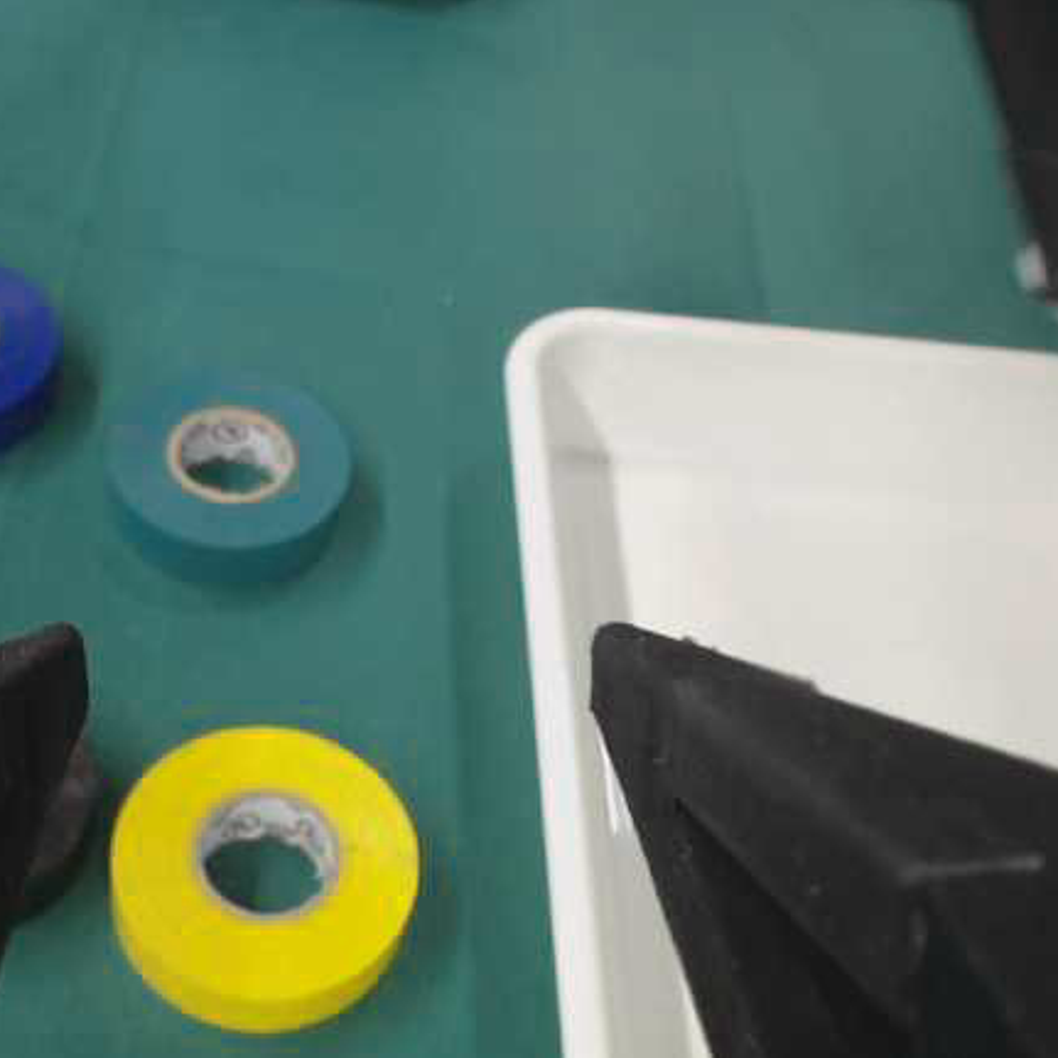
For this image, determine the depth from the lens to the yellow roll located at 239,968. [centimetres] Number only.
36.5

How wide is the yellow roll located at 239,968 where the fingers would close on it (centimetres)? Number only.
7.3

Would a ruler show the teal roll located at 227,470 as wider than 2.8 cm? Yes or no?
yes

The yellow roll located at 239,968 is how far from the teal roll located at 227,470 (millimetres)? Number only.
169

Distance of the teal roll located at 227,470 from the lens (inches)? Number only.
18.9

